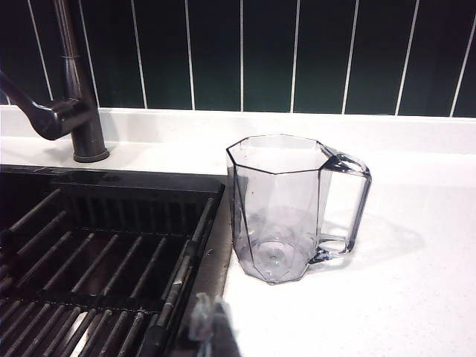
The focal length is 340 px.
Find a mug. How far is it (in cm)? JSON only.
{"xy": [300, 191], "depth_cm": 22.7}
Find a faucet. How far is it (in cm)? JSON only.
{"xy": [73, 114], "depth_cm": 43.5}
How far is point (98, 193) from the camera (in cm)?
41.8
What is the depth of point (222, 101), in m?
0.528
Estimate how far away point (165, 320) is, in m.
0.241
